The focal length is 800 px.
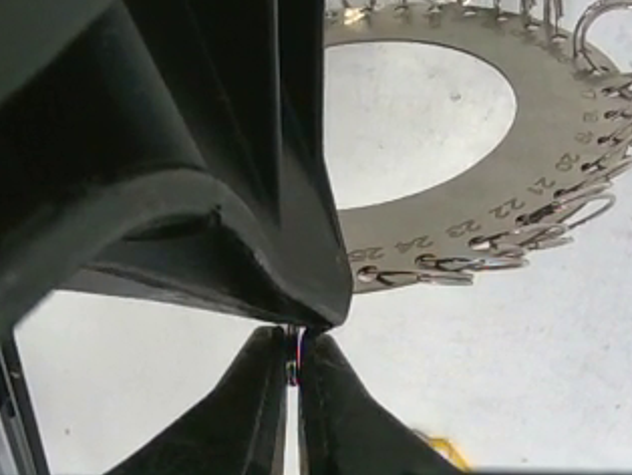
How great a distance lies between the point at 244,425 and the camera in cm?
9.3

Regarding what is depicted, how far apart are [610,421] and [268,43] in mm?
370

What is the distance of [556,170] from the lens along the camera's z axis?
6.97 inches

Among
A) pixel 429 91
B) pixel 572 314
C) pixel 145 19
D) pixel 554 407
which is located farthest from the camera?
pixel 554 407

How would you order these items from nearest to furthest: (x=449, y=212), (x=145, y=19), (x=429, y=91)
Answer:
(x=145, y=19), (x=449, y=212), (x=429, y=91)

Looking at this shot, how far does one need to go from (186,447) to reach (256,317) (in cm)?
4.0

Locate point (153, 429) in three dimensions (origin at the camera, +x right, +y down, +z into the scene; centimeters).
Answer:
(-9.4, 11.1, 45.7)

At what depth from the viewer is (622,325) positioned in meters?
0.368

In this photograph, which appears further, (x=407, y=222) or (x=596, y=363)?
(x=596, y=363)

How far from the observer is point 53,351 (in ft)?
1.389

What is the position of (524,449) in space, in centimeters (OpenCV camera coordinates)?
(11.3, 11.6, 43.1)

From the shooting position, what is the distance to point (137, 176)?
0.201 ft

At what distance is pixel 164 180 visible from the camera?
0.064 metres

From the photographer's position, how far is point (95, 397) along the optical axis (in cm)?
44.4

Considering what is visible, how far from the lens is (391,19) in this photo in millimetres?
289

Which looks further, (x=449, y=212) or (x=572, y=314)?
(x=572, y=314)

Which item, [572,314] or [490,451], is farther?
[490,451]

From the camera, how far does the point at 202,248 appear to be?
0.292ft

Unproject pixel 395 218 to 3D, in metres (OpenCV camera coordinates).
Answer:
(0.018, -0.004, 0.176)

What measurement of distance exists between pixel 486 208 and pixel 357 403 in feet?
0.264

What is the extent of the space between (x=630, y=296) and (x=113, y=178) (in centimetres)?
33.8

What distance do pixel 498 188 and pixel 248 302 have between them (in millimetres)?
83

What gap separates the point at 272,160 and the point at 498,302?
279 millimetres
